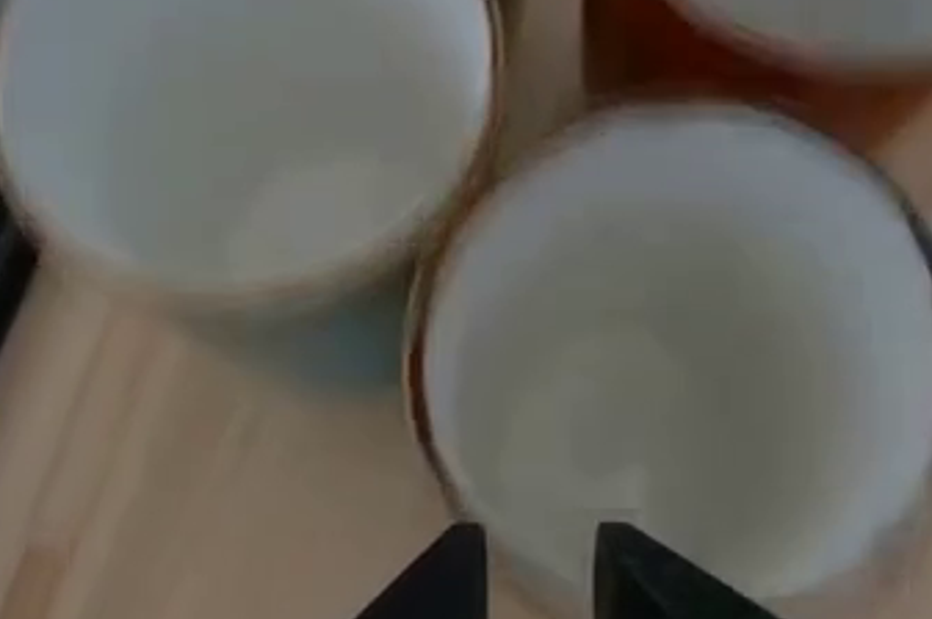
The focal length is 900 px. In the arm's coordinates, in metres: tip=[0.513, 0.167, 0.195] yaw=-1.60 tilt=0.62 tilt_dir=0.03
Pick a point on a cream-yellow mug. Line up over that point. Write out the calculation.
Cream-yellow mug: pixel (690, 357)
Where the gripper would land: (548, 598)
Error right in the picture: about 0.025 m
Error up in the picture: about 0.040 m
Picture right, in the arm's axes = (cos(yaw), sin(yaw)) = (cos(-1.60), sin(-1.60)) = (-0.029, -1.000)
Picture up, in the arm's axes = (-sin(yaw), cos(yaw)) = (1.000, -0.029)
Move = error right * picture right + error up * picture up = 0.025 * (-0.029, -1.000) + 0.040 * (1.000, -0.029) = (0.039, -0.026) m
Goal = tip + move = (0.513, 0.167) + (0.039, -0.026) = (0.552, 0.141) m
Length of the move = sqrt(0.039^2 + (-0.026)^2) = 0.047 m
Lined up before the move (within 0.02 m)? 0.047 >= 0.02, so no
